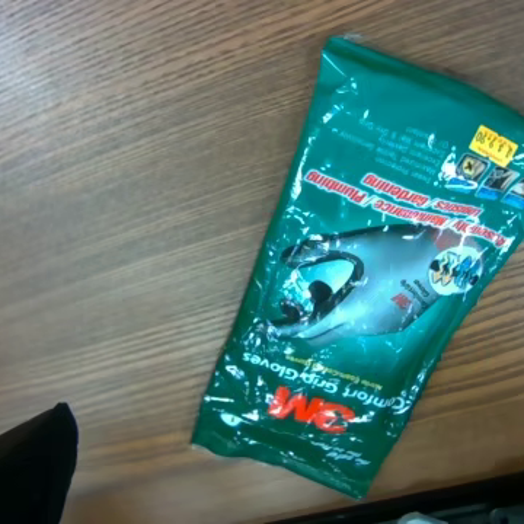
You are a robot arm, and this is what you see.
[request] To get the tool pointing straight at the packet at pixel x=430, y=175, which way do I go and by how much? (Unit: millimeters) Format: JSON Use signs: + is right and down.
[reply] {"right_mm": 62, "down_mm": -12}
